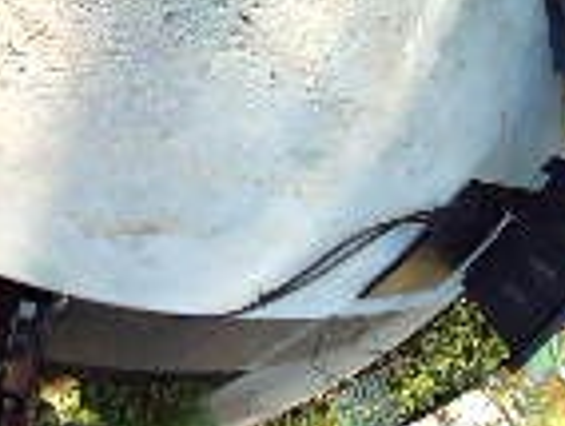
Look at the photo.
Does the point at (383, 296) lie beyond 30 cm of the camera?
yes
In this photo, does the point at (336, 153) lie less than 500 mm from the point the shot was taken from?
yes
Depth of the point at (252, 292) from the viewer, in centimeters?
36.0 cm
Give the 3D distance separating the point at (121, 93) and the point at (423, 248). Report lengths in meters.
0.468 m
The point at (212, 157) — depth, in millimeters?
198 mm
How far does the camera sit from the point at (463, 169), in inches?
15.3 in
